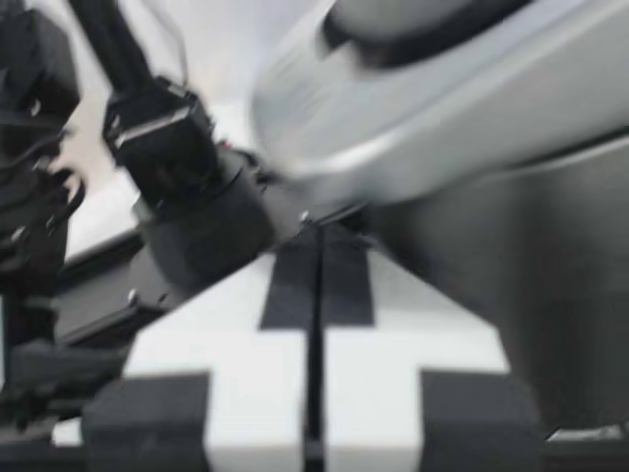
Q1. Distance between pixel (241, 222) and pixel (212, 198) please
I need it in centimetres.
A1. About 3.8 centimetres.

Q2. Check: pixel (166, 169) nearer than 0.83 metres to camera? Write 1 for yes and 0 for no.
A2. 1

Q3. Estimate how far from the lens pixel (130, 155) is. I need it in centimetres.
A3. The depth is 53.8 centimetres.

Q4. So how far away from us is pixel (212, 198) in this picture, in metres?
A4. About 0.589 metres.

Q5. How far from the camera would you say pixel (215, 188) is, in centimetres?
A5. I'd estimate 59.6 centimetres.

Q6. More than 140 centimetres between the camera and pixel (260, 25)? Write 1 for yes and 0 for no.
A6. 0

